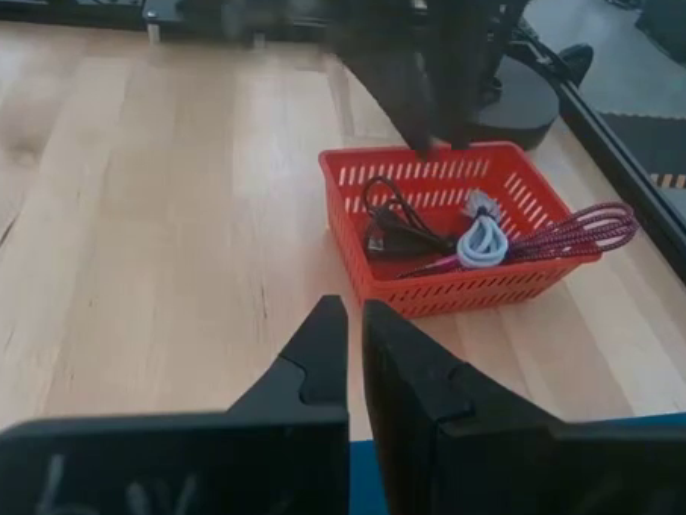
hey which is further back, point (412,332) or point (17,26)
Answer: point (17,26)
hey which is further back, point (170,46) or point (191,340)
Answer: point (170,46)
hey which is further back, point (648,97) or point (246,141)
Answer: point (648,97)
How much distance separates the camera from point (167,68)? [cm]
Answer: 45.7
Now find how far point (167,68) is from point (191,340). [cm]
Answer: 30.0
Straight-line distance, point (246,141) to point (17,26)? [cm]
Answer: 28.1
